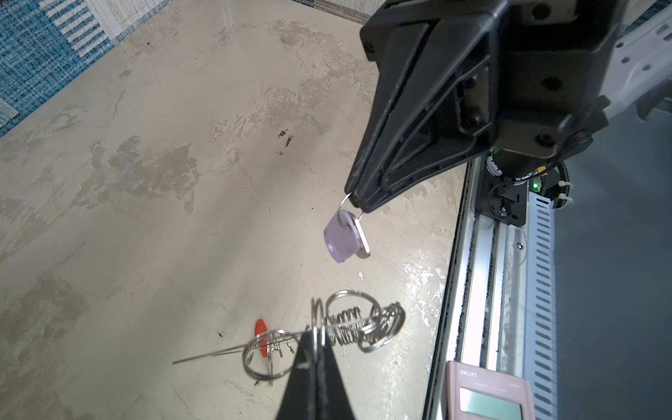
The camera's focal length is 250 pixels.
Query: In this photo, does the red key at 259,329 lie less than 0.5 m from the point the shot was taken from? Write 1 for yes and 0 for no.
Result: 1
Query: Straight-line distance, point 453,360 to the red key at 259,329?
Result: ~0.234 m
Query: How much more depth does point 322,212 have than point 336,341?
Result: ~0.061 m
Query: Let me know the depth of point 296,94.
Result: ~0.458 m
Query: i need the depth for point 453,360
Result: ~0.320 m
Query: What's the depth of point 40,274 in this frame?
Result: ~0.286 m
